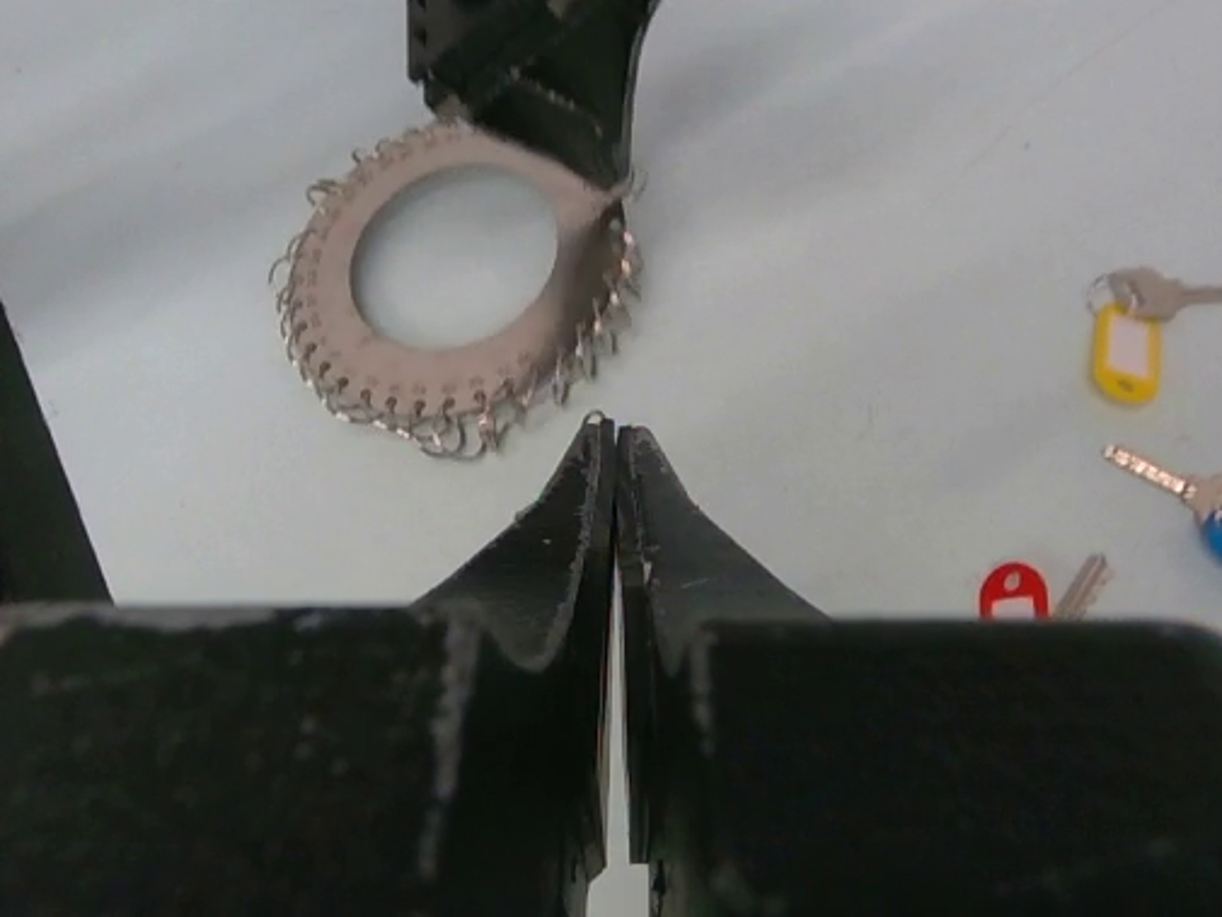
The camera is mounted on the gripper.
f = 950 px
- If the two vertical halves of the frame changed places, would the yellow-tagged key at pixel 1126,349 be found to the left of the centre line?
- Yes.
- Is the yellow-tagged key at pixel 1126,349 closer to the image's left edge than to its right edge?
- No.
